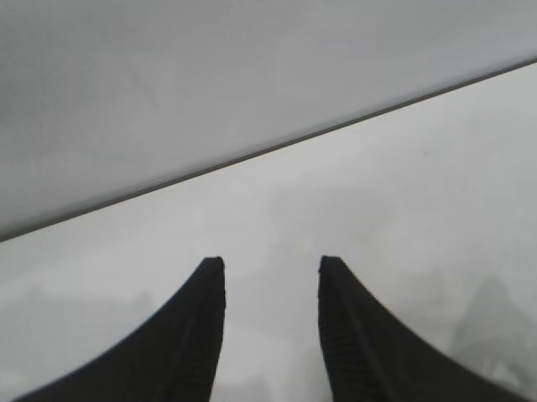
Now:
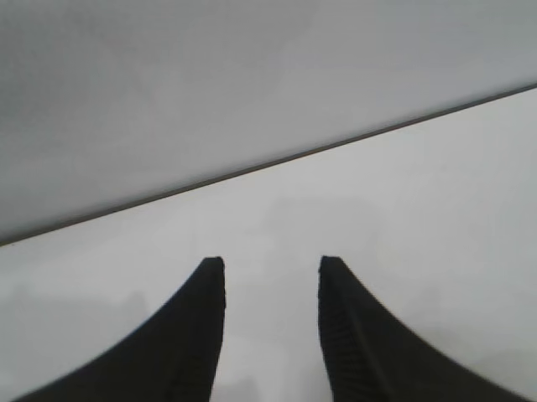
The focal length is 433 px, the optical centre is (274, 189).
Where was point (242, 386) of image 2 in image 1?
[246, 381]
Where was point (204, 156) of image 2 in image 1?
[197, 144]
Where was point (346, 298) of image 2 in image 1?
on the gripper
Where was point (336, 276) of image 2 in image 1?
on the gripper
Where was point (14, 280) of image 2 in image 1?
out of view
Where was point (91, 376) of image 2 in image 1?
on the gripper
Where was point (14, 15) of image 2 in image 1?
out of view
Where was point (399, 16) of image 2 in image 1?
out of view
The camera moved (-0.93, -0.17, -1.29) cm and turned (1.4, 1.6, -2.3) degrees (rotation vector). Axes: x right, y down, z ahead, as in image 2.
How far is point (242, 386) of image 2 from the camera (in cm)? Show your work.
In image 1: (246, 381)
Lens distortion: small
Corrected for the turn = (246, 381) rotated by (-1.4, -1.6, 2.3) degrees = (225, 393)
Parallax in x = 225 - 242 = -17 px
Pixels from centre = 225 - 274 = -49 px
Depth = (focal length · move right - pixels from centre · move ahead) / parallax = (433 · (-0.93) - (-49) · (-1.29)) / (-17) = (-402.69 - 63.21) / (-17) = -465.9 / (-17) = 27.4 cm
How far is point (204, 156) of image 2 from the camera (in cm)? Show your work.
In image 1: (197, 144)
Lens distortion: small
Corrected for the turn = (197, 144) rotated by (-1.4, -1.6, 2.3) degrees = (186, 151)
Parallax in x = 186 - 204 = -18 px
Pixels from centre = 186 - 274 = -88 px
Depth = (focal length · move right - pixels from centre · move ahead) / parallax = (433 · (-0.93) - (-88) · (-1.29)) / (-18) = (-402.69 - 113.52) / (-18) = -516.21 / (-18) = 28.7 cm
